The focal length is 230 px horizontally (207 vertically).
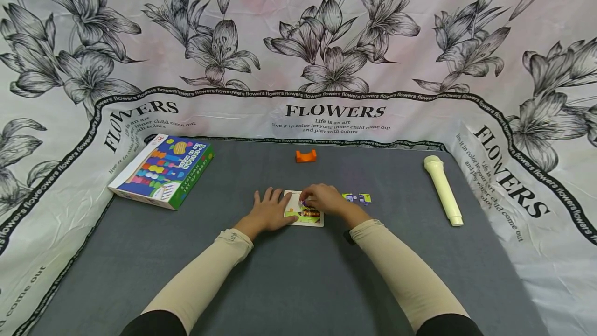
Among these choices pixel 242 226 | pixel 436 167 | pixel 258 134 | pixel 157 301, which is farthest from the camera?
pixel 258 134

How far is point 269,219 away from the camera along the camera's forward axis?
0.509 m

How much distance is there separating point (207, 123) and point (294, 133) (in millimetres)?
281

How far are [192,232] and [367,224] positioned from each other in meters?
0.418

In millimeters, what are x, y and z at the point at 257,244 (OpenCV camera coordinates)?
(-87, 201, 541)

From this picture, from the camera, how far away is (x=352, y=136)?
76.9 cm

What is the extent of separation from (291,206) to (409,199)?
0.329 m

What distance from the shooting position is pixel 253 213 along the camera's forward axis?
523 mm

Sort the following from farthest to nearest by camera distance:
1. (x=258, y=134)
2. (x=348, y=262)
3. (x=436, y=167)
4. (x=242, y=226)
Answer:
(x=258, y=134) → (x=436, y=167) → (x=348, y=262) → (x=242, y=226)

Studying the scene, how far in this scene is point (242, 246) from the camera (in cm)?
41.9

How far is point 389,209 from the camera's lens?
60.9 centimetres

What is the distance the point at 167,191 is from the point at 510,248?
842 mm

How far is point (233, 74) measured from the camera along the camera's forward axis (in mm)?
590

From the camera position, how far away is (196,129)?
741 millimetres

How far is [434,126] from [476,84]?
0.560 feet

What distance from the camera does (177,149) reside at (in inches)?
25.76

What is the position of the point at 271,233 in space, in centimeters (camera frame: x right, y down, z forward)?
(-5.7, 18.0, 56.5)

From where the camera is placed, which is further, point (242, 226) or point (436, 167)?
point (436, 167)

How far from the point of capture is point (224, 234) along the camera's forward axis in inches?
17.39

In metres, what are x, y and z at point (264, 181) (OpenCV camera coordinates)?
(-0.085, 0.043, 0.665)

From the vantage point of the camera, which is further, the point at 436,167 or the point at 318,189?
the point at 436,167

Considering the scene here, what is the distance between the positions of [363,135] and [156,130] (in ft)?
2.248
